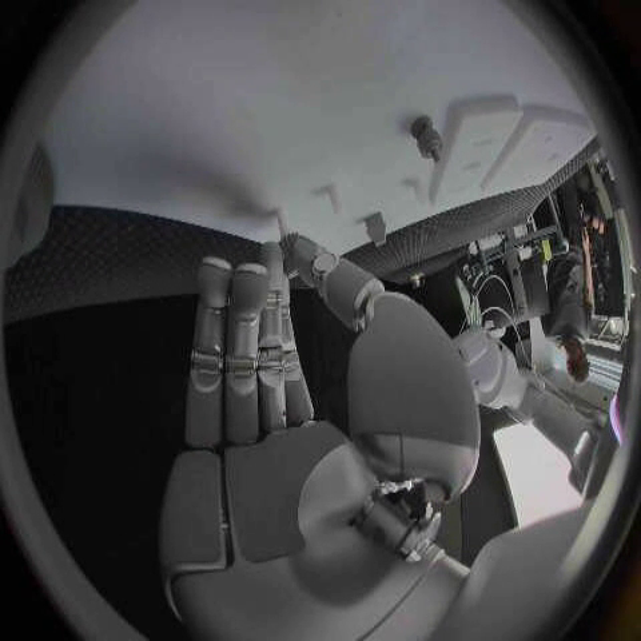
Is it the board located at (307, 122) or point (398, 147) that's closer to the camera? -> The board located at (307, 122).
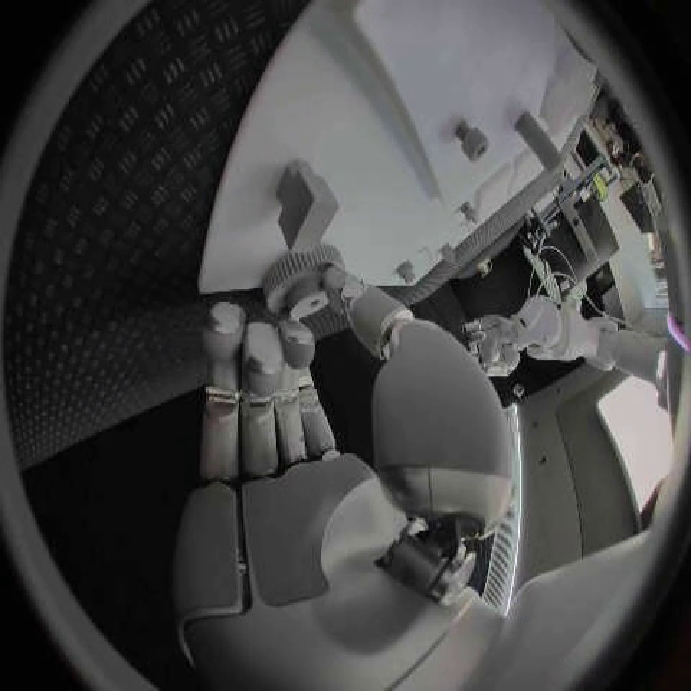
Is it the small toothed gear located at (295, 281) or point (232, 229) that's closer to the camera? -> Point (232, 229).
